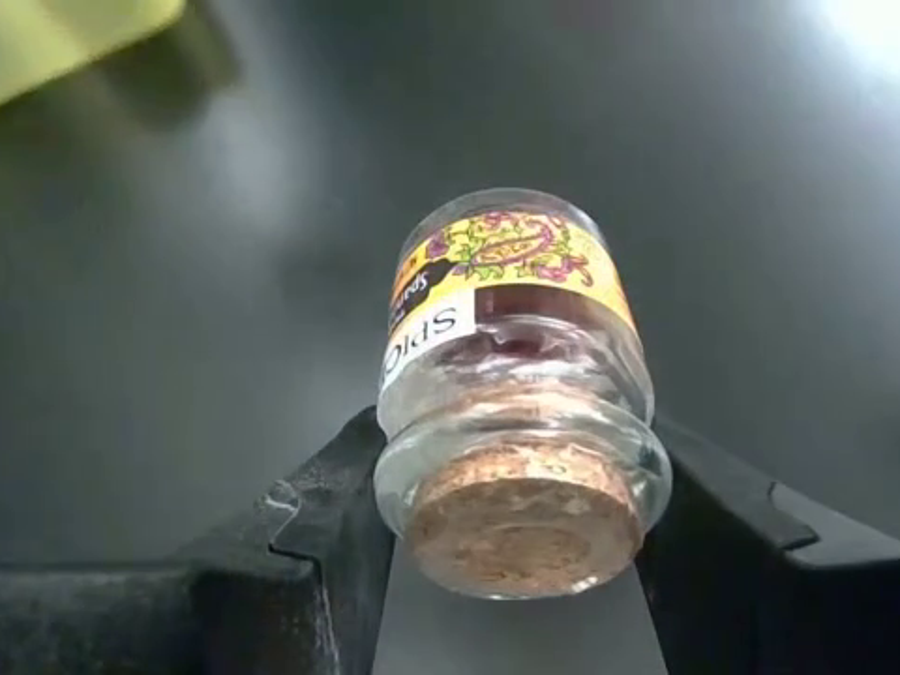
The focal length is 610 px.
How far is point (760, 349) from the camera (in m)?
0.255
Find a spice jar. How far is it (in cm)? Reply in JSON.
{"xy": [524, 469], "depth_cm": 6.9}
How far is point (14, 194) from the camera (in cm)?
29.5
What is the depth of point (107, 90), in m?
0.311
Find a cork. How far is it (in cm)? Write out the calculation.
Position in the image: (524, 531)
Edge pixels: (406, 532), (632, 507)
Apparent size = √((632 − 406)² + (532 − 507)²) = 227 px
True size ≈ 2.8 cm
Depth = focal length × true size ÷ apparent size = 610 × 2.8 ÷ 227 = 7.5 cm
